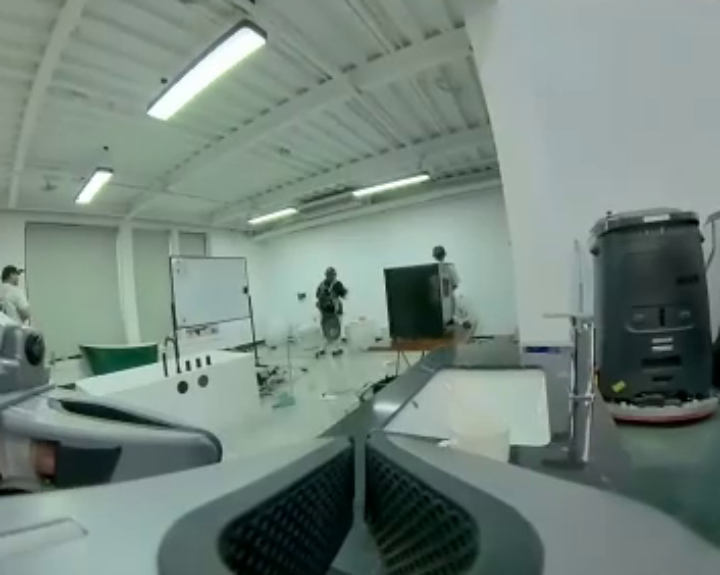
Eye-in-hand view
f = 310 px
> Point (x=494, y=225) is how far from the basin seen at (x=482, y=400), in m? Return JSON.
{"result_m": 4.08}
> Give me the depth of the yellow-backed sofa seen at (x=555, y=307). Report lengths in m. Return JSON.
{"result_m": null}
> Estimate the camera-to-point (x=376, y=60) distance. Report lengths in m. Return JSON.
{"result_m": 2.21}
